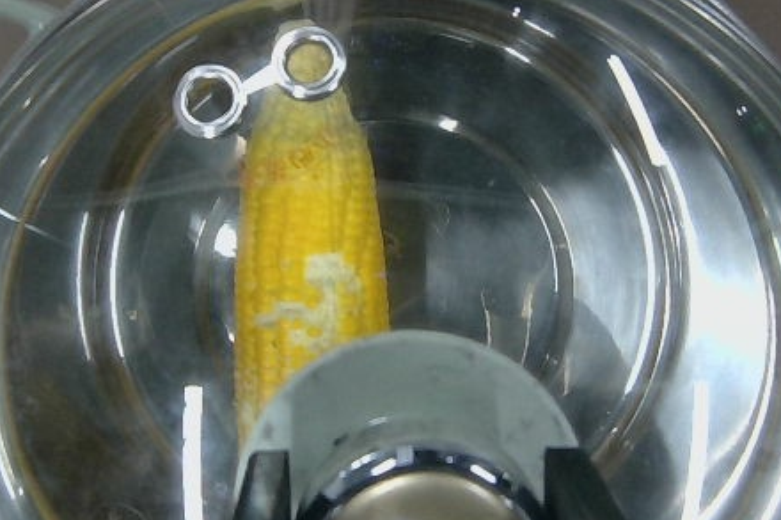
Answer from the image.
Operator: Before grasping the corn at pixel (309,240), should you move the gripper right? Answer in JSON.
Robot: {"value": false}
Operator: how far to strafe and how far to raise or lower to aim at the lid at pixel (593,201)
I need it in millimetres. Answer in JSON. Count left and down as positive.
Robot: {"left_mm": -63, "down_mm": -45}
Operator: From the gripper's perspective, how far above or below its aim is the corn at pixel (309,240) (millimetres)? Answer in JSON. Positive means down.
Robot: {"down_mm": -36}
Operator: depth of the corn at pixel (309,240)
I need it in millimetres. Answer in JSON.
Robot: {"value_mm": 239}
